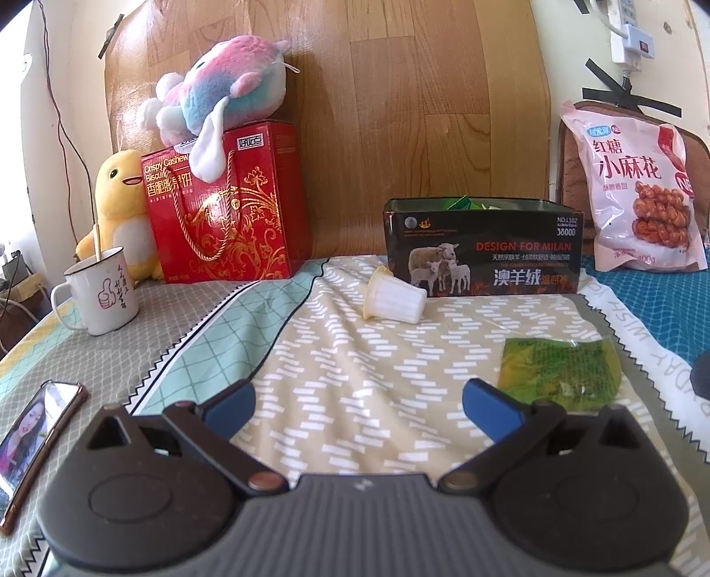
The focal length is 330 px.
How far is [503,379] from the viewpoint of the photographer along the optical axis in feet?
0.63

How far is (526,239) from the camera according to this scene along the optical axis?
0.28 meters

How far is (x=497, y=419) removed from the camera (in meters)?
0.11

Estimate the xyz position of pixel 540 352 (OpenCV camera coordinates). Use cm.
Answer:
(12.2, 3.3, 20.4)

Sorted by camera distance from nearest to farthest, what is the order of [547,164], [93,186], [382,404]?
1. [382,404]
2. [547,164]
3. [93,186]

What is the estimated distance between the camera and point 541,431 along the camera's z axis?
0.07 metres

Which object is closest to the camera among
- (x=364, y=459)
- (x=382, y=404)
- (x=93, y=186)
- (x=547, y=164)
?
(x=364, y=459)

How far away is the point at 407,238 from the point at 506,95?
0.869 ft

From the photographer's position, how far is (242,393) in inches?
4.83

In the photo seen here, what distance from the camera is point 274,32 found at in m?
0.35

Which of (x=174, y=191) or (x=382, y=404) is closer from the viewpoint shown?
(x=382, y=404)

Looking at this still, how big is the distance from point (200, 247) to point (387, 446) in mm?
361

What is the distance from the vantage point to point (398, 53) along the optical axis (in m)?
0.34

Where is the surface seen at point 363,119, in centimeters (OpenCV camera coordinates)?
(0.0, -25.0, 39.6)

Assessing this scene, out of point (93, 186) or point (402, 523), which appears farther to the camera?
point (93, 186)

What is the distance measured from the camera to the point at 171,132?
0.33m

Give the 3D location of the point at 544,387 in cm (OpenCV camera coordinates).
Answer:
(11.0, 4.9, 17.4)

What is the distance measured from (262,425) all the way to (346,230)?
1.143 feet

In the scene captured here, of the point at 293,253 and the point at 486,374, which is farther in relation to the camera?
the point at 293,253

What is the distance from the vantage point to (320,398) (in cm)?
19.7

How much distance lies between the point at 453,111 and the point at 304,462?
425mm

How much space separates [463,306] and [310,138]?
12.39 inches

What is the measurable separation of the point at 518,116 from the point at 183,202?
45.6 cm
